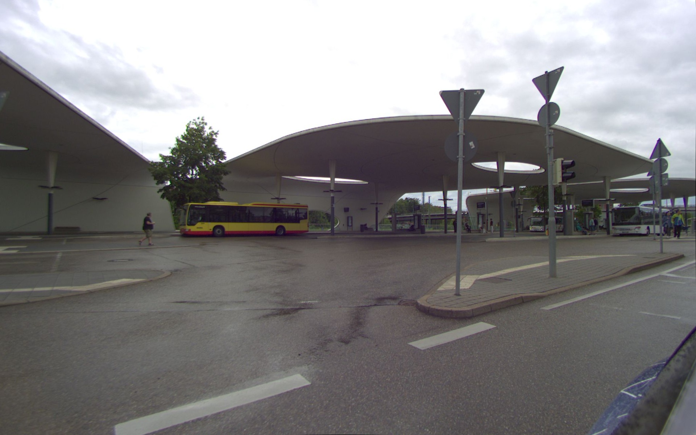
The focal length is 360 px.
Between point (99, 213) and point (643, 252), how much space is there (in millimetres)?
45634

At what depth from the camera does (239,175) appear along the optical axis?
137 ft

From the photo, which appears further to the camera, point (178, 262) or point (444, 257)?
point (444, 257)

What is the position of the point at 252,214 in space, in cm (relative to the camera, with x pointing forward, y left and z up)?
(3589, 908, -8)

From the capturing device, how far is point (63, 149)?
27862 mm

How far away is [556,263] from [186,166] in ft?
100

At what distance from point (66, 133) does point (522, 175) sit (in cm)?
4645

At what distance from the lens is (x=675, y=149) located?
13.4m

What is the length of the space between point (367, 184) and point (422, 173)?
14733 millimetres

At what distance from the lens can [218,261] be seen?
12522 millimetres

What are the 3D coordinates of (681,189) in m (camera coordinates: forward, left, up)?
(60.63, -56.96, 3.83)

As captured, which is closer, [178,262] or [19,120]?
[178,262]

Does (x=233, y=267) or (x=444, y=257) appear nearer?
(x=233, y=267)

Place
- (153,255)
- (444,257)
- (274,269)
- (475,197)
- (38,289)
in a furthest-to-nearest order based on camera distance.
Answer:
1. (475,197)
2. (153,255)
3. (444,257)
4. (274,269)
5. (38,289)

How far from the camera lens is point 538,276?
8.75m

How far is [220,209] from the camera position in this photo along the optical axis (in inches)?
1241

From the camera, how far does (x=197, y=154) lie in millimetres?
31663

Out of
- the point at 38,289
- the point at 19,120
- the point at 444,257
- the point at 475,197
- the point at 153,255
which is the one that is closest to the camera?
the point at 38,289

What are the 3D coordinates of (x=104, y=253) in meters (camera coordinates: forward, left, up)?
(15.16, 10.05, -1.62)

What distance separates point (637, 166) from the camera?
1523 inches

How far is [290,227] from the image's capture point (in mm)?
35694

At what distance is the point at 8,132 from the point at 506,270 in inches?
1167

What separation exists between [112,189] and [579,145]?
1802 inches
